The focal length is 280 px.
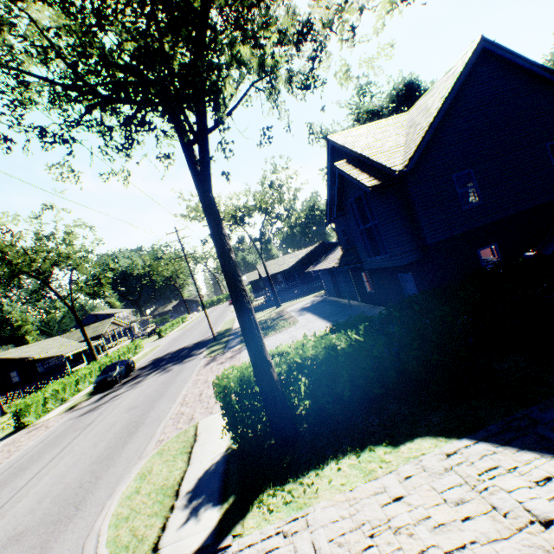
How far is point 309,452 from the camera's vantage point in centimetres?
704

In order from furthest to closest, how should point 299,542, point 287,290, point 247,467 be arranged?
point 287,290 > point 247,467 > point 299,542

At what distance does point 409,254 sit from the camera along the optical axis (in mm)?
12625

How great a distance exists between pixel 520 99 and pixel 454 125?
3612mm

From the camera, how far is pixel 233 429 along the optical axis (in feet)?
25.5

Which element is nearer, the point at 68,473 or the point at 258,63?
the point at 258,63

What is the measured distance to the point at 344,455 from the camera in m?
6.52

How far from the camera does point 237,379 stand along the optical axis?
7.92 metres

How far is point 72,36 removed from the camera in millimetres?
5391

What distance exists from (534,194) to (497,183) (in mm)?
1924

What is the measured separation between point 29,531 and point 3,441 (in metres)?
15.3

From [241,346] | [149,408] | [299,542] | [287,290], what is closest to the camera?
[299,542]

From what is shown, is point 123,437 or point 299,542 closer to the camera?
point 299,542

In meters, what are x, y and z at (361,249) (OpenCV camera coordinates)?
(4.92, -1.59, 16.14)

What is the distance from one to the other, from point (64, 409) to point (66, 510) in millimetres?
16032

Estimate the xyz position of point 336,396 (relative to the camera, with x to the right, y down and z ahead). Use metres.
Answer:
(1.73, 3.50, 8.09)

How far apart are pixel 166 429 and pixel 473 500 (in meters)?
10.5

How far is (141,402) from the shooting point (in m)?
16.2

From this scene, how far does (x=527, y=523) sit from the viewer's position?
399 cm

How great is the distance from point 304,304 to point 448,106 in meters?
22.7

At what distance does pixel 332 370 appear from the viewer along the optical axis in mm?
8148

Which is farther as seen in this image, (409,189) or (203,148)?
(409,189)

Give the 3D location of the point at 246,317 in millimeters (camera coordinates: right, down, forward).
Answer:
(-843, 1105, 7602)
